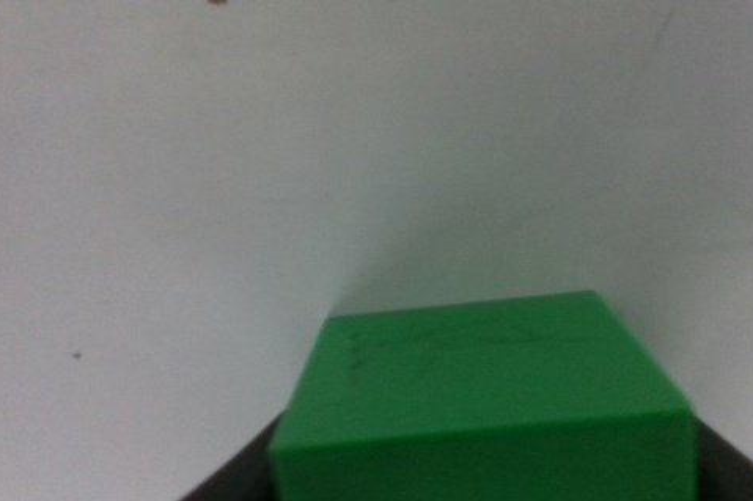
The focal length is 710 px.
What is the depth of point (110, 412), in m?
0.135
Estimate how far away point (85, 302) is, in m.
0.129
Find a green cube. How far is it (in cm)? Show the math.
Location: (483, 440)
Endpoints: (279, 428), (695, 428)
Apparent size = 695 − 279 = 416 px
Real size ≈ 5.4 cm
Distance = focal length × real size / apparent size = 710 × 5.4 / 416 = 9.2 cm
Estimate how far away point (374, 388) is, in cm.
10.3
